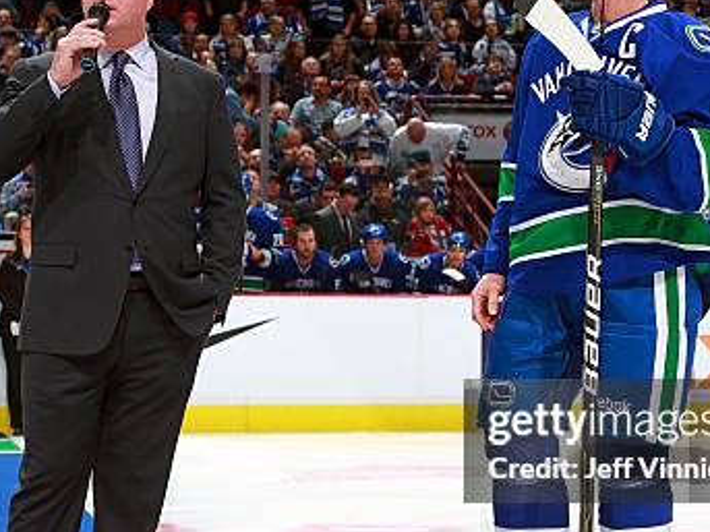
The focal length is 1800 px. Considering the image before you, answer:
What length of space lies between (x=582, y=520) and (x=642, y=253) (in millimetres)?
736

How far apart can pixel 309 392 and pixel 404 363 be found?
2.36 ft

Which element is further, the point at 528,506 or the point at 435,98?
the point at 435,98

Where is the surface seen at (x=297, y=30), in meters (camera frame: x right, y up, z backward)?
(-0.51, 2.08, -15.89)

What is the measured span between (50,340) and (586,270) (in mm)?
1228

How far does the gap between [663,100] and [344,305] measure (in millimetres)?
8444

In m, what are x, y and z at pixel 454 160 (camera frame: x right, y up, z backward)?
(0.77, 0.82, -14.02)

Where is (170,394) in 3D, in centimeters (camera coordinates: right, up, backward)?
(-43, -30, -423)

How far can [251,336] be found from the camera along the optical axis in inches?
494

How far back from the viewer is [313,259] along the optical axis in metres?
12.8

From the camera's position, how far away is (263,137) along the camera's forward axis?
1309 cm

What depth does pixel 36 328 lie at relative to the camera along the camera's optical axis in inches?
161

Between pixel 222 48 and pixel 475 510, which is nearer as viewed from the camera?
pixel 475 510

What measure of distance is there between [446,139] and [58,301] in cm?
1011

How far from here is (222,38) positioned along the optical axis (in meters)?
13.4

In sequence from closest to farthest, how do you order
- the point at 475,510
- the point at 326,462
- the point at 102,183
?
the point at 102,183
the point at 475,510
the point at 326,462

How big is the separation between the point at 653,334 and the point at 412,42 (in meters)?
10.4

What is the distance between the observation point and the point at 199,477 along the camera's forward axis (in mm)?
9831

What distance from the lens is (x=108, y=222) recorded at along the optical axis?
4.10 m

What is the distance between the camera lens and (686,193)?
165 inches

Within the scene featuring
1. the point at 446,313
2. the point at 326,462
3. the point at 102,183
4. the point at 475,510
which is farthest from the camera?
the point at 446,313

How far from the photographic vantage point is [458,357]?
12809 mm

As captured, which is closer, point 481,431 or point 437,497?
point 481,431
